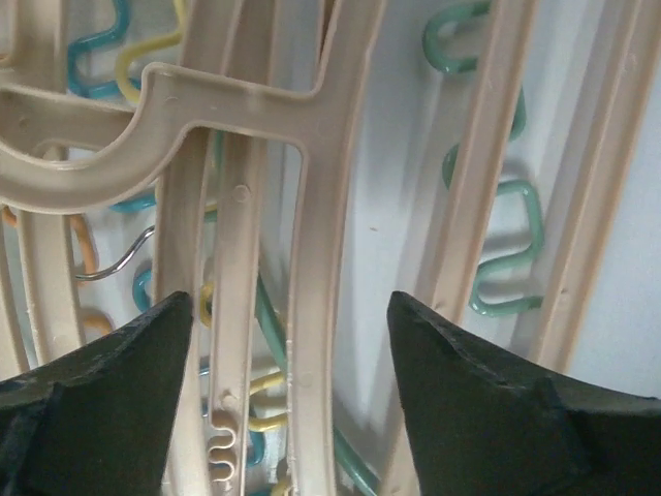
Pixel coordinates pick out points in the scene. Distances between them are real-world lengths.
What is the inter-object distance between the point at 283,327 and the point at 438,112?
0.344ft

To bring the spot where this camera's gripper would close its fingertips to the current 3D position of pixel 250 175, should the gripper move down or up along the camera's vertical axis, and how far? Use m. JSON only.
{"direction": "up", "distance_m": 0.041}

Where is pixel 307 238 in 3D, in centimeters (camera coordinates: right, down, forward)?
(-0.8, -0.3, 15.1)

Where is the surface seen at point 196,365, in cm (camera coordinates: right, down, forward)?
(-4.9, 4.3, 15.8)

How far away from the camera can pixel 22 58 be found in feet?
0.430

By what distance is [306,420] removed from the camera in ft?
0.553

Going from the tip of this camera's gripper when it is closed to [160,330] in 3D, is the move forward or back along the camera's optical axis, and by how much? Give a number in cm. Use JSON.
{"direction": "back", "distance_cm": 4.0}

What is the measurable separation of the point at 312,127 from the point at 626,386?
16.9 cm

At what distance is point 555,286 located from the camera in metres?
0.186

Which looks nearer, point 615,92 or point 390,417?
point 615,92

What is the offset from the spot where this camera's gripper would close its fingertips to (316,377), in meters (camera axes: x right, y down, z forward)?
(0.008, 0.030, 0.014)

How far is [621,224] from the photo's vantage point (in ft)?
0.596

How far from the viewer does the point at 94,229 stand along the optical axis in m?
0.180

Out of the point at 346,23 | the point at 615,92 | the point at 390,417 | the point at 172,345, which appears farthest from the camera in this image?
the point at 390,417

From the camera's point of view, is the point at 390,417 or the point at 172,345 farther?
the point at 390,417

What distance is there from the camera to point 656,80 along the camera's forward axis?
0.566 feet

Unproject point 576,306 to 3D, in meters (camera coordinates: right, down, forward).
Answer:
(0.099, 0.024, 0.187)

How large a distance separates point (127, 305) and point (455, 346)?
144 mm

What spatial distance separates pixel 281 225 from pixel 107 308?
8.5cm

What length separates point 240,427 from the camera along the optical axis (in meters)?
0.167

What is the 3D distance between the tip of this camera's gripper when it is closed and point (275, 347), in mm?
42

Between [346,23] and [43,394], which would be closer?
[43,394]

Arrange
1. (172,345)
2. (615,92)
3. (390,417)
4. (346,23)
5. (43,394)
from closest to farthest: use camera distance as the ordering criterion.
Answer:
(43,394), (172,345), (346,23), (615,92), (390,417)

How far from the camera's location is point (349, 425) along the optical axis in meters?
0.196

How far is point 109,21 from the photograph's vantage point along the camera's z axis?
0.166 m

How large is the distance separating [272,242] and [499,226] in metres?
0.090
